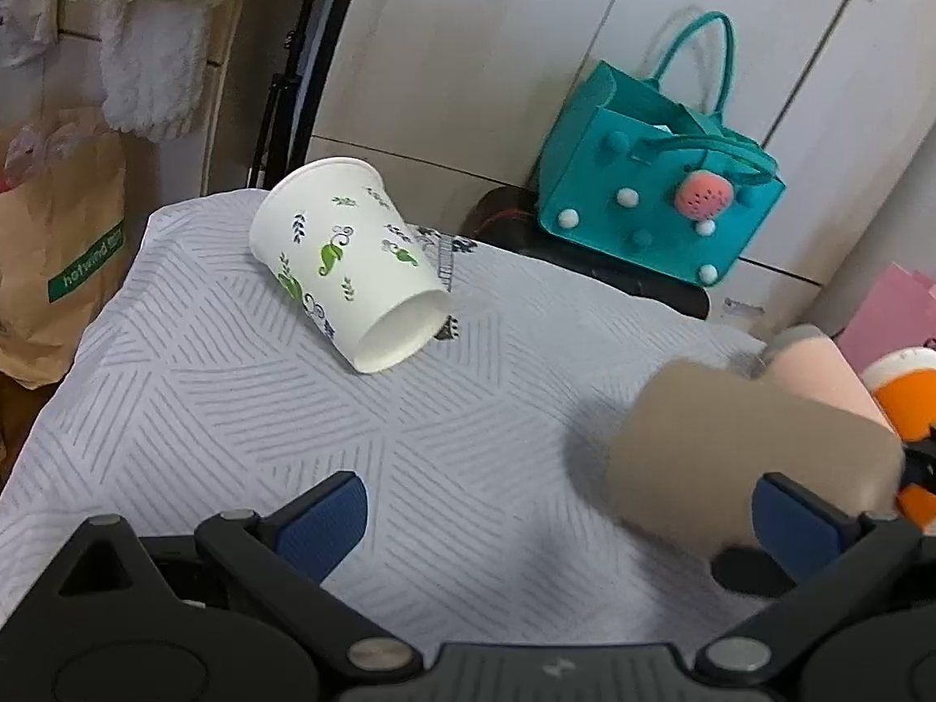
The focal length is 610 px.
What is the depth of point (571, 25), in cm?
77.3
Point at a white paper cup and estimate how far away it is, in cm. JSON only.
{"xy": [331, 234], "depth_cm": 23.9}
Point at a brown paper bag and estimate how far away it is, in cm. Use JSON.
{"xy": [36, 256], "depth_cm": 58.7}
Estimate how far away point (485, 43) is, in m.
0.77
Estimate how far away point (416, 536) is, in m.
0.21
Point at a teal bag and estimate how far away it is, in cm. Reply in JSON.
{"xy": [618, 156], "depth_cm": 71.2}
